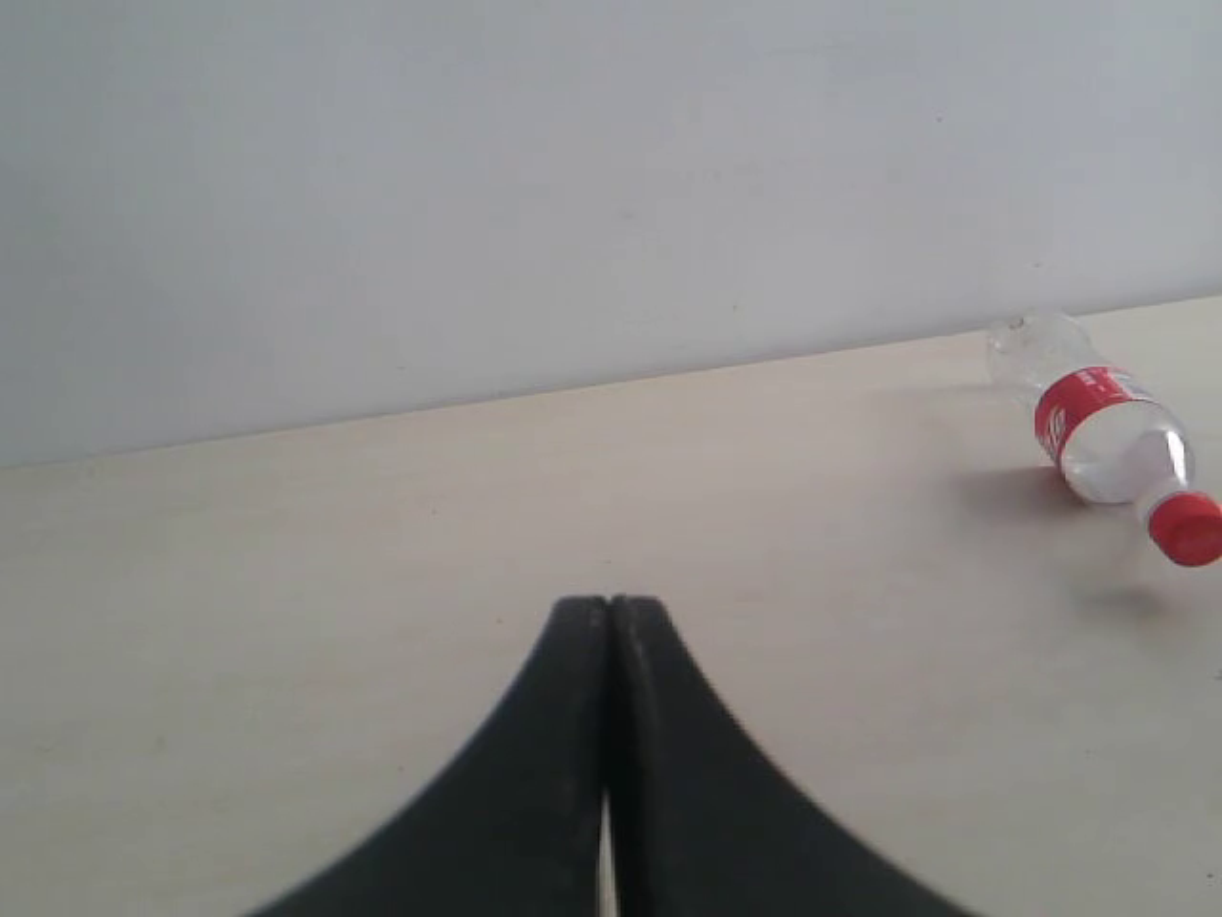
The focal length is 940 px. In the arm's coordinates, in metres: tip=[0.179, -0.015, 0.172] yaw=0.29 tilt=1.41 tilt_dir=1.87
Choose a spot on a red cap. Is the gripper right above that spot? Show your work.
Red cap: at (1186, 524)
Where the gripper would land: below the image
Offset right in the image ~ 0.228 m
Offset up in the image ~ 0.236 m
Image right, in the arm's axes = (cos(yaw), sin(yaw)) = (cos(0.29), sin(0.29)) = (0.958, 0.286)
Image up, in the arm's axes = (-sin(yaw), cos(yaw)) = (-0.286, 0.958)
Move = offset right * image right + offset up * image up = 0.228 * (0.958, 0.286) + 0.236 * (-0.286, 0.958) = (0.151, 0.291) m
Goal = tip + move = (0.179, -0.015) + (0.151, 0.291) = (0.330, 0.276) m
Distance to move = sqrt(0.151**2 + 0.291**2) = 0.328 m
Lined up (within 0.02 m)? 0.328 >= 0.02, so no
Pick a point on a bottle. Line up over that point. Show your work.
Bottle: at (1121, 449)
Where the gripper would land: below the image
Offset right in the image ~ 0.241 m
Offset up in the image ~ 0.316 m
Image right, in the arm's axes = (cos(yaw), sin(yaw)) = (cos(0.29), sin(0.29)) = (0.958, 0.286)
Image up, in the arm's axes = (-sin(yaw), cos(yaw)) = (-0.286, 0.958)
Move = offset right * image right + offset up * image up = 0.241 * (0.958, 0.286) + 0.316 * (-0.286, 0.958) = (0.141, 0.372) m
Goal = tip + move = (0.179, -0.015) + (0.141, 0.372) = (0.320, 0.357) m
Distance to move = sqrt(0.141**2 + 0.372**2) = 0.398 m
Lined up already (within 0.02 m)? 0.398 >= 0.02, so no
